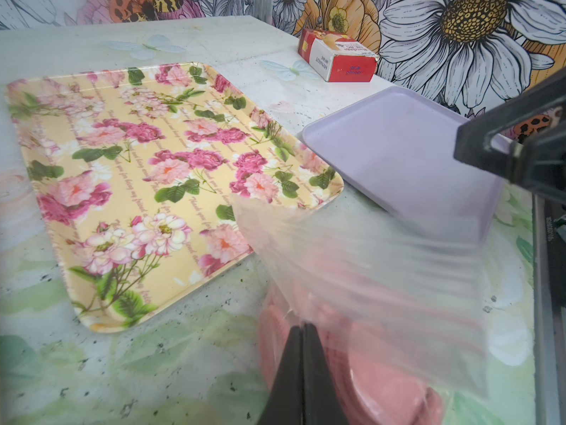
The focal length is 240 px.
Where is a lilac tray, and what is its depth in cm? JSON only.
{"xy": [386, 140], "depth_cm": 33.4}
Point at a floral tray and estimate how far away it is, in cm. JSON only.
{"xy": [143, 145], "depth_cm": 23.3}
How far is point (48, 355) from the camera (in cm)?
12.5
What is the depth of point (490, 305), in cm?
19.6
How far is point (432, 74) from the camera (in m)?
0.54
